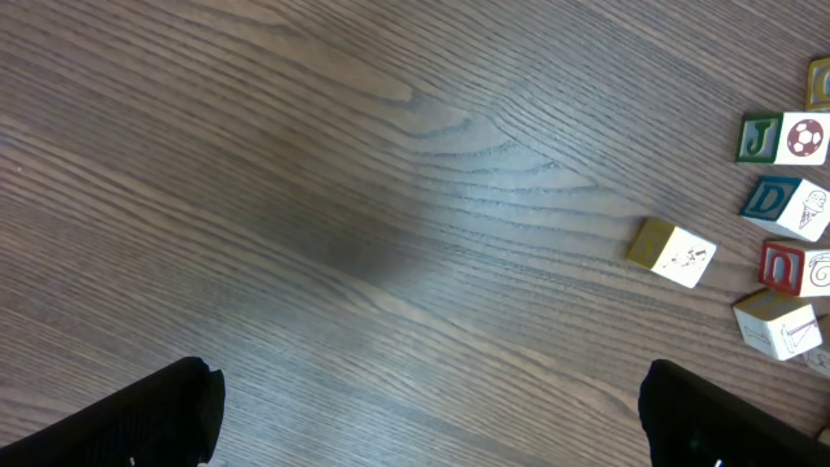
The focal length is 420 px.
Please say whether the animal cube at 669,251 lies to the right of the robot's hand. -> yes
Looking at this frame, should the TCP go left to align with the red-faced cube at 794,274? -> no
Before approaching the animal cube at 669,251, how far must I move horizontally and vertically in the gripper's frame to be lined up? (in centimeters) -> right 15.2 and down 4.7
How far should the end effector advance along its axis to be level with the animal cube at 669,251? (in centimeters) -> 15.0
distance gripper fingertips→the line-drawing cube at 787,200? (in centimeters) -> 27.8
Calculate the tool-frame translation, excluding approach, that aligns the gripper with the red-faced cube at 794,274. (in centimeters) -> right 24.0 and down 6.7
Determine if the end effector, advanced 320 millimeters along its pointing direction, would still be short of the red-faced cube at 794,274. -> no
